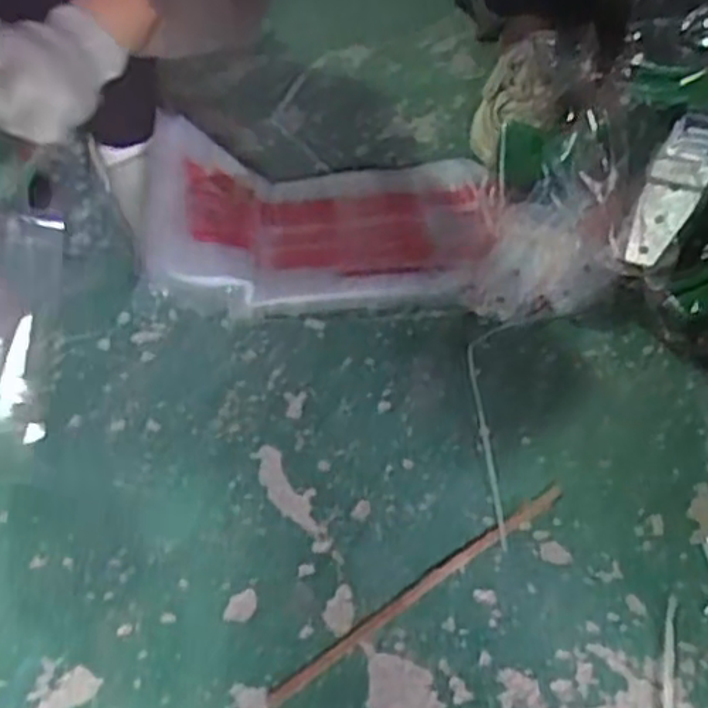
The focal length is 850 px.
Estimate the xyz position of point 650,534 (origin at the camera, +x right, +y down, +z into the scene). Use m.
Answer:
(0.229, 0.140, 0.662)

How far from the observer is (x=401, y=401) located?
75.0cm

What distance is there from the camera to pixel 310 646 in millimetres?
600

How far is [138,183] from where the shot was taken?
33.98 inches

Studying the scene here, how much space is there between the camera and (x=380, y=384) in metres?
0.76

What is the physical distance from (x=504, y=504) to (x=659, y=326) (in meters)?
0.25

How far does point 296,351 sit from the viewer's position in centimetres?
78.7

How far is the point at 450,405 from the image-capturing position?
2.452ft

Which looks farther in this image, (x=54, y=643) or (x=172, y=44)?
(x=172, y=44)

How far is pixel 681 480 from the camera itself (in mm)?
700

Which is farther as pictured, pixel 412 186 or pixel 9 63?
pixel 412 186

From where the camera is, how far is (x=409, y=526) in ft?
2.20

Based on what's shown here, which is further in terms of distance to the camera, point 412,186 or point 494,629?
point 412,186

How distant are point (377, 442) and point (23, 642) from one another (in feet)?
1.01

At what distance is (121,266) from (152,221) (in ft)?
0.40

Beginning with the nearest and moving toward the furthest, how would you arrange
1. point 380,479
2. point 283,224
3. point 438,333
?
point 380,479
point 438,333
point 283,224

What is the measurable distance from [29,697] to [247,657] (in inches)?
5.73

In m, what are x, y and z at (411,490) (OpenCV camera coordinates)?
(0.046, 0.110, 0.689)

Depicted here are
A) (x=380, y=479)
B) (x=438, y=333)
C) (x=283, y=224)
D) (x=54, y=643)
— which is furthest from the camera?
(x=283, y=224)

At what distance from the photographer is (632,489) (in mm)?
695

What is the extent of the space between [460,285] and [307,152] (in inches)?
11.66

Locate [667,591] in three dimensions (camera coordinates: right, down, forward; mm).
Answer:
(231, 174, 631)

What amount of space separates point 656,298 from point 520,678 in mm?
377
